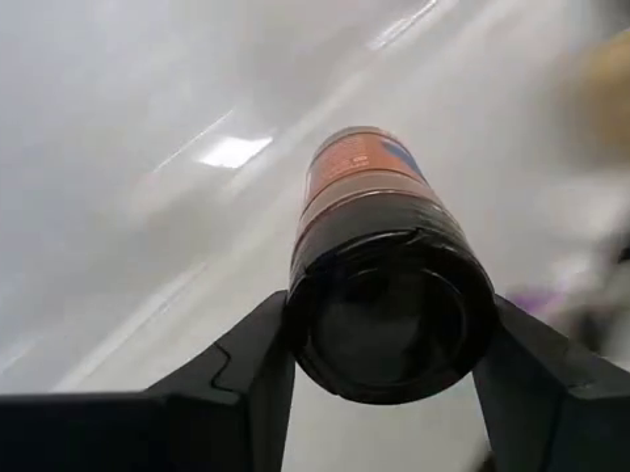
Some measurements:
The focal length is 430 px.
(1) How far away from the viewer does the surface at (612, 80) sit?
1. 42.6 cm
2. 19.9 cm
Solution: 1.
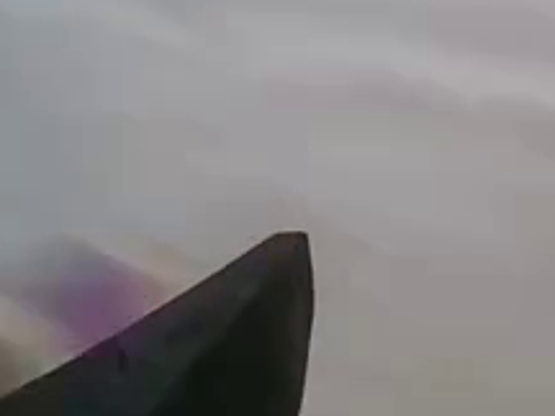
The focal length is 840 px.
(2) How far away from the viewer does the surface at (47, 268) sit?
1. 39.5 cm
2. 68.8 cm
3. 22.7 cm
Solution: 1.
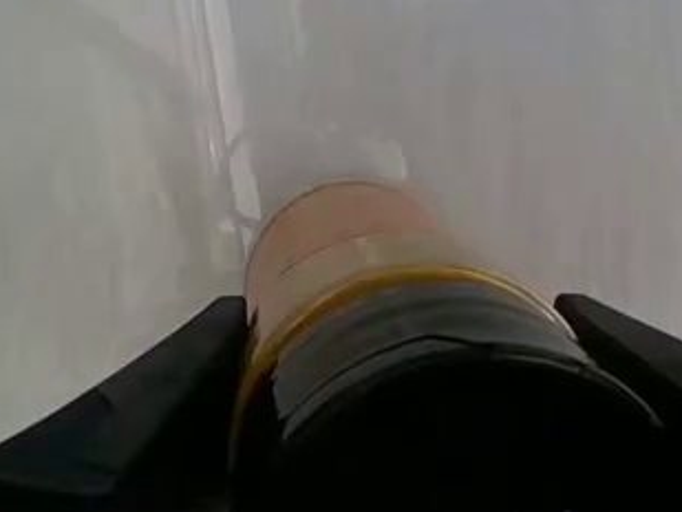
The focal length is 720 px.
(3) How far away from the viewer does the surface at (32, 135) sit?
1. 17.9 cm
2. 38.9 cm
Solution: 1.
